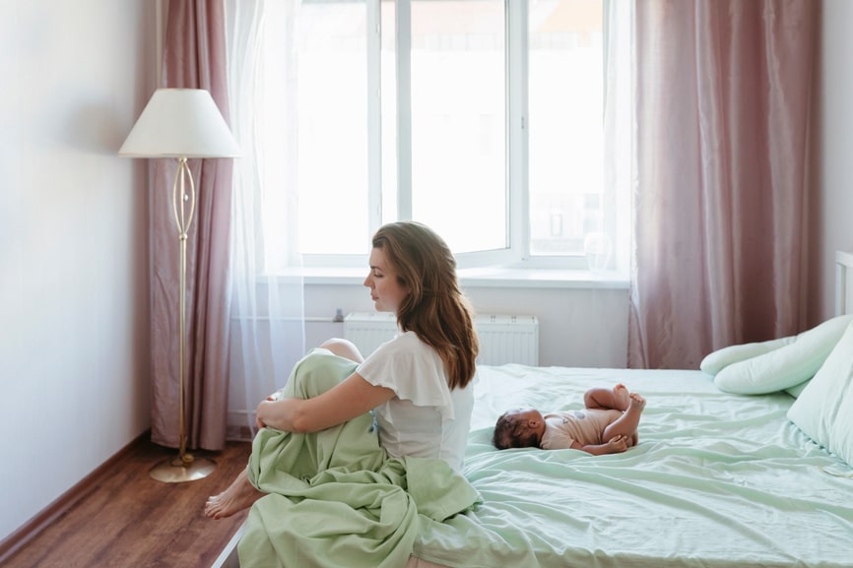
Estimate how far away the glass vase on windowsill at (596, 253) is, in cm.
368.2
